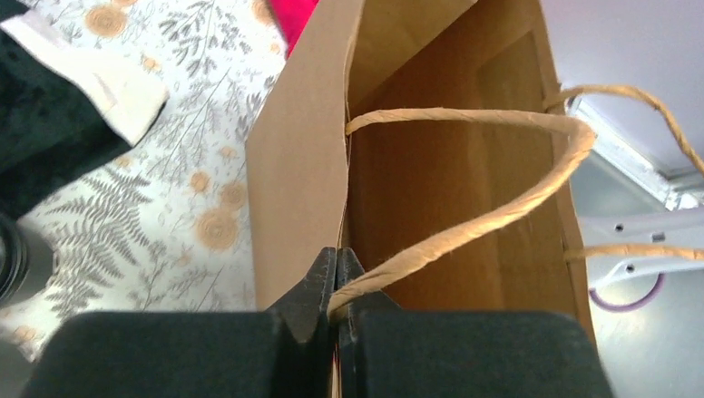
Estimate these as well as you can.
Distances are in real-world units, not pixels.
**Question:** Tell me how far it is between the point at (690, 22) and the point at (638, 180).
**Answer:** 245mm

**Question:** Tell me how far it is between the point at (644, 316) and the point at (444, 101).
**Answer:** 529mm

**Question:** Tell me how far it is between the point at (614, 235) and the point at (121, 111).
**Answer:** 476mm

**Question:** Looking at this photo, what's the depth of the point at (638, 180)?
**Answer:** 604mm

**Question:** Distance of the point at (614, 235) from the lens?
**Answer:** 330mm

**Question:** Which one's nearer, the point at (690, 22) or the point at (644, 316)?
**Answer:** the point at (690, 22)

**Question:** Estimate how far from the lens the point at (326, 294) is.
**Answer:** 95mm

